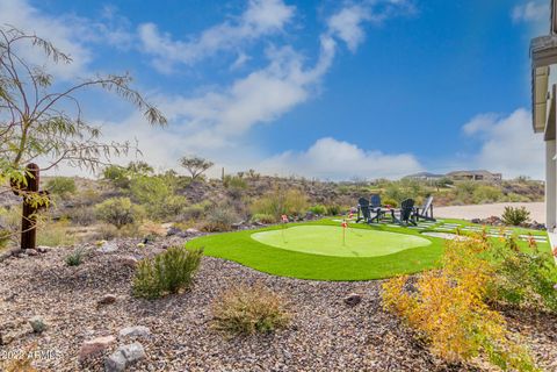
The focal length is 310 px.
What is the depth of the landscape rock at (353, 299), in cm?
443.4
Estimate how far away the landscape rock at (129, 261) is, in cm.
646.1
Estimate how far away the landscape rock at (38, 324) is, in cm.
401.2
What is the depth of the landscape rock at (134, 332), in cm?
361.5
